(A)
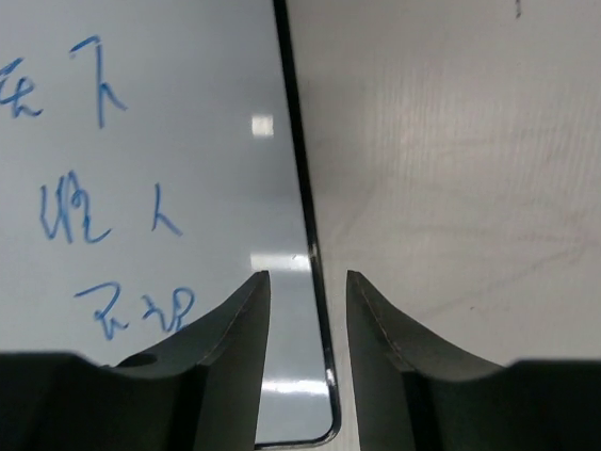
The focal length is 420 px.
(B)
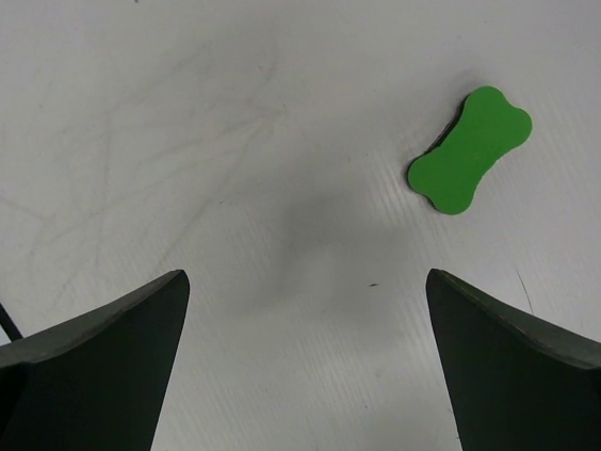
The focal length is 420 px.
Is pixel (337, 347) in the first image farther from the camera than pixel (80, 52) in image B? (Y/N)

N

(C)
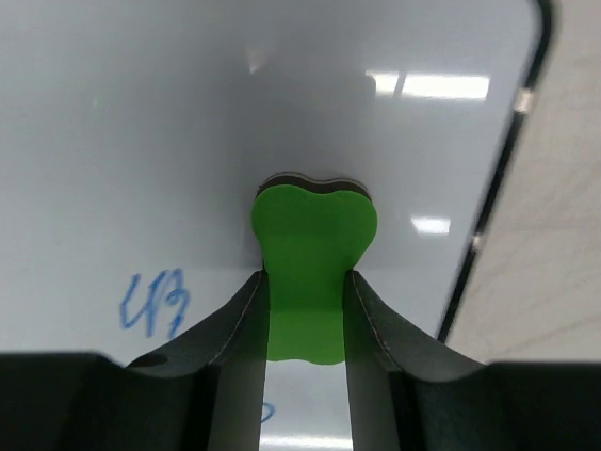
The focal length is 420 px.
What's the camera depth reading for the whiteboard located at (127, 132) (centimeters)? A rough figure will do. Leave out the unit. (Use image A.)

20

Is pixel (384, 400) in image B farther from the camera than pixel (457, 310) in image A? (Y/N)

Y

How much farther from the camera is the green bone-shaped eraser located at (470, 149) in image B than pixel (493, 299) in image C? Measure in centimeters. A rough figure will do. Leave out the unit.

6

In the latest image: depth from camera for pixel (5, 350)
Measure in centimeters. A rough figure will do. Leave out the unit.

19

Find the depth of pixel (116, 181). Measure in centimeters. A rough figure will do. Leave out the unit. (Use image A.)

21

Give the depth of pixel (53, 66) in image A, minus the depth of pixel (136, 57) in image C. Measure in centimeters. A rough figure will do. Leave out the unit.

6

